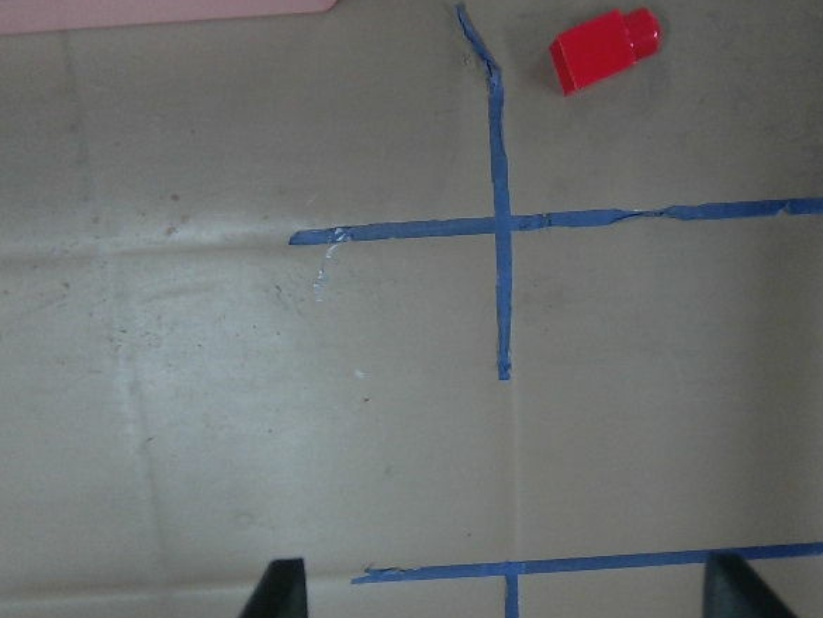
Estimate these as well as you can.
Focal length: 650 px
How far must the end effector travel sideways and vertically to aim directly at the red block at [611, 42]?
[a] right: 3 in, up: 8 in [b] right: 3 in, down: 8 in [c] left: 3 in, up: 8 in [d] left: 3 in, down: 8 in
a
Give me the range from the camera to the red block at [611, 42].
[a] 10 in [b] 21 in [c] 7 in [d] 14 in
d
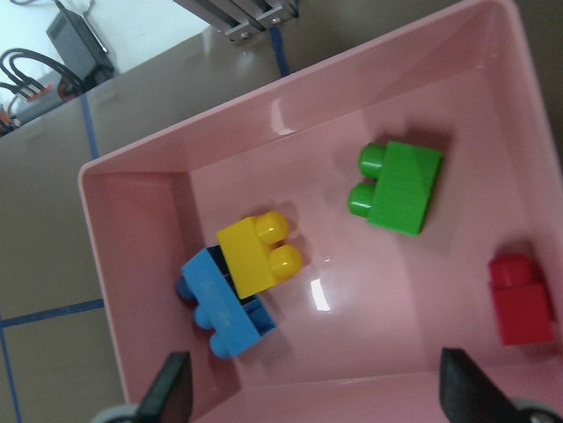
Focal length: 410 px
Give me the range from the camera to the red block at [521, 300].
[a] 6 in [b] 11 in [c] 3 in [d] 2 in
b
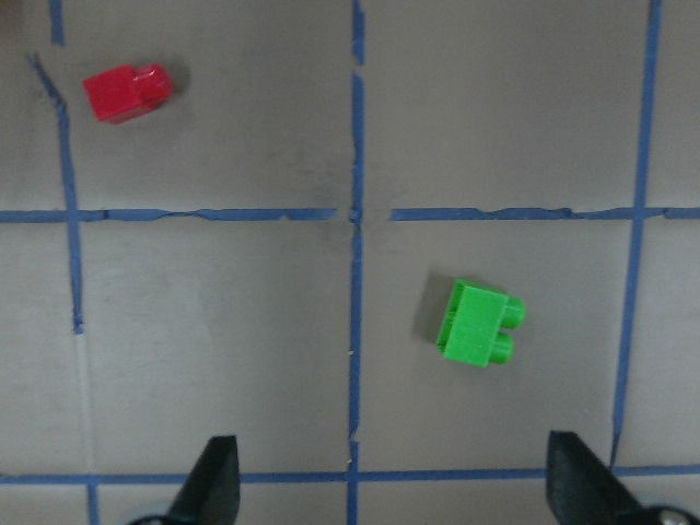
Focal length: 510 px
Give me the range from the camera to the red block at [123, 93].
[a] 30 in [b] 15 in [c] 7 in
b
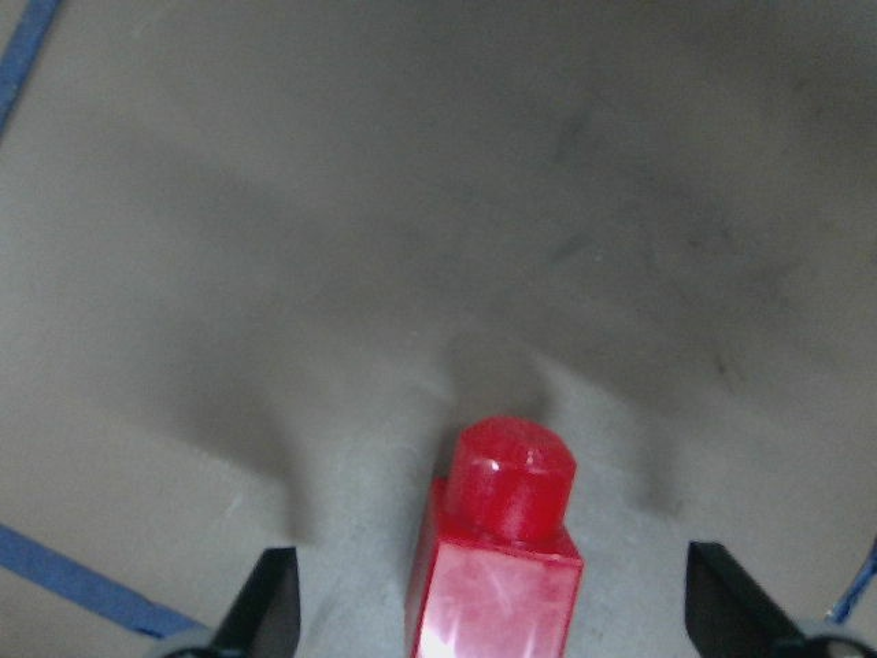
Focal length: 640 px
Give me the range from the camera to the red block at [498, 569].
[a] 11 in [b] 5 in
b
